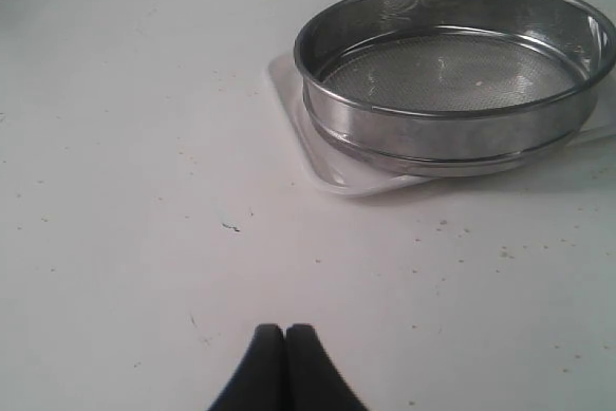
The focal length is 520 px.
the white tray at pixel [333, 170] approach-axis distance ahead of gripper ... 24 centimeters.
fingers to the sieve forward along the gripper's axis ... 32 centimeters.
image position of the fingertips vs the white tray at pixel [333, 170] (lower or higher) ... Lower.
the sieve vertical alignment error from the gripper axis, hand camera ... 3 centimeters up.
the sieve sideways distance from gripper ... 12 centimeters right.
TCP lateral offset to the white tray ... 4 centimeters right.
